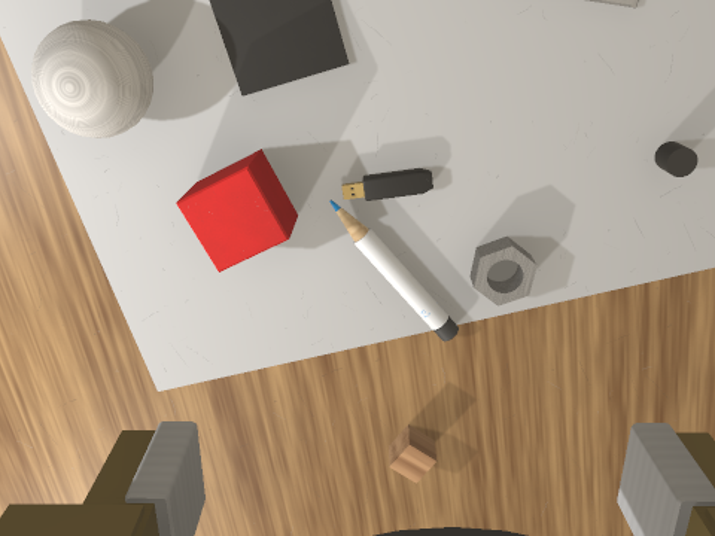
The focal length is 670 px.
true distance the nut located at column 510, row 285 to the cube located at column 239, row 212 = 160 millimeters
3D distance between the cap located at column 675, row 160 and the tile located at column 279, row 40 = 214 millimeters
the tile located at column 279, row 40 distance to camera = 343 millimeters
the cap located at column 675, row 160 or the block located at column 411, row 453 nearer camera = the cap
